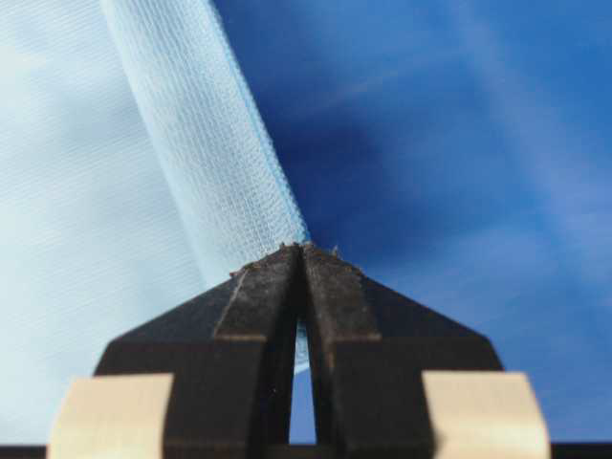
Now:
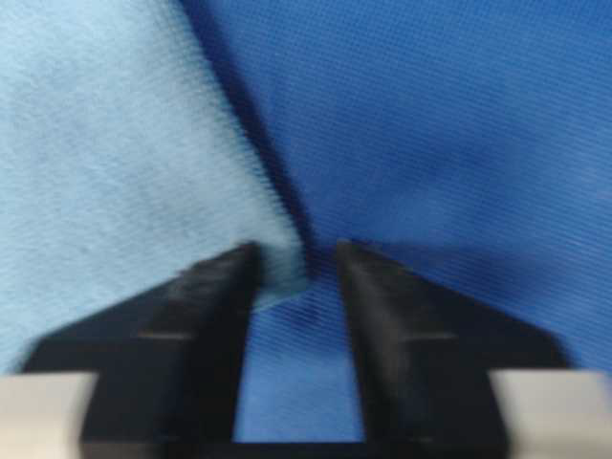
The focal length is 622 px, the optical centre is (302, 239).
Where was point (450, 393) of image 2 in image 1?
on the gripper
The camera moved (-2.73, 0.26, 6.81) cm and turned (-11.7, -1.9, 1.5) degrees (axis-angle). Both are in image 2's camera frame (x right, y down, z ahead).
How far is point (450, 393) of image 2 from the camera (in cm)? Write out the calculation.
Same point in image 1: it moves with the camera, so can't triangulate
Estimated depth ≈ 7.7 cm
